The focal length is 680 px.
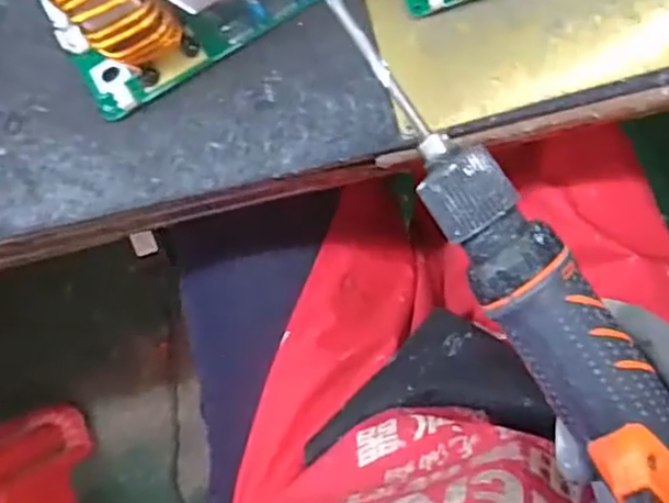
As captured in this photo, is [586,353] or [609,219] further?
[609,219]

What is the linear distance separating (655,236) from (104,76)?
338mm

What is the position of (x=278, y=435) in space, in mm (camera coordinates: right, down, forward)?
(-28, 111, 472)

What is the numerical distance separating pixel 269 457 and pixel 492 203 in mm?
281

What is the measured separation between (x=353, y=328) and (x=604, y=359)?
9.90 inches

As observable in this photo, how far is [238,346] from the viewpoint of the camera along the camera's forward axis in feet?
1.59

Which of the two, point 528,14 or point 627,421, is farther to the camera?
point 528,14

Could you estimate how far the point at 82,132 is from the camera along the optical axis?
355 mm

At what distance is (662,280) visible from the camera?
416mm

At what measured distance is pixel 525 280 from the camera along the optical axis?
0.24m

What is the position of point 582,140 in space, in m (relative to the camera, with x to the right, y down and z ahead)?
(0.161, -0.071, 0.418)

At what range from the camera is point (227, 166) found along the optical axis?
0.34m

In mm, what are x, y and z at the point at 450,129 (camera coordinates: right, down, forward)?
(54, -56, 310)

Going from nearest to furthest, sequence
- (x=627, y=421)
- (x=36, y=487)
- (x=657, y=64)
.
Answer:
(x=627, y=421), (x=657, y=64), (x=36, y=487)

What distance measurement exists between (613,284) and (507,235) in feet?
0.66

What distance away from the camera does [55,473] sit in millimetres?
1153

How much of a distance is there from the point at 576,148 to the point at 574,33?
13.4cm

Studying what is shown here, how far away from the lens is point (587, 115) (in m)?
0.30

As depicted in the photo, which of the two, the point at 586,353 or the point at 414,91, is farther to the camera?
the point at 414,91

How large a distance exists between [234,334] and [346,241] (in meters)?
0.09

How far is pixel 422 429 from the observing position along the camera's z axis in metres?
0.38

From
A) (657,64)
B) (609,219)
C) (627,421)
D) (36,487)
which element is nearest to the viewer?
(627,421)

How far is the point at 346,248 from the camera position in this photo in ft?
1.61
